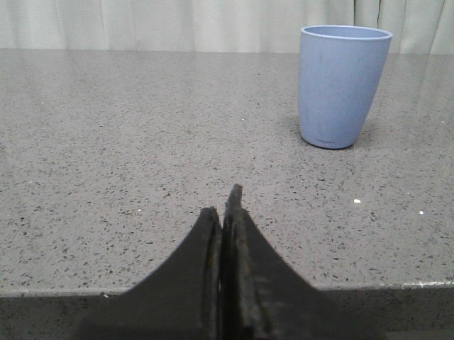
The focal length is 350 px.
(1) Would the blue cup go between two walls 3 centimeters apart?
Solution: No
(2) Compute the real length of the blue cup. I need it in centimetres. Tell me briefly.
Solution: About 12.0 centimeters.
